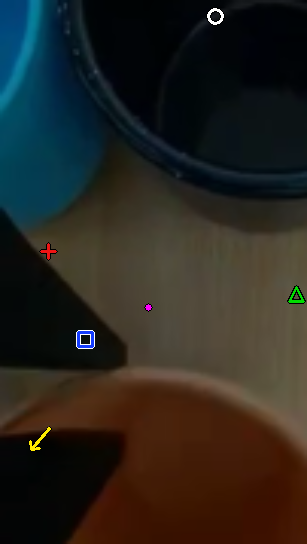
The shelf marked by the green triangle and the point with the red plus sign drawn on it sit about 9.4 centimeters from each other.
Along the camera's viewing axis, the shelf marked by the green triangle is 22.3 centimeters out.
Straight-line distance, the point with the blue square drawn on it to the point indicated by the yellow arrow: 1.8 centimeters.
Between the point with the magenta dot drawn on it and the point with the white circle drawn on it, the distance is 10.4 centimeters.
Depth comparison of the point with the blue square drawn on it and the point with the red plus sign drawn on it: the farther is the point with the red plus sign drawn on it.
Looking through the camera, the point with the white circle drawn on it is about 22.6 centimeters away.
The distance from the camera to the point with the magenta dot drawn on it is 23.2 centimeters.
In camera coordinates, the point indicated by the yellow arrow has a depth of 8.9 centimeters.
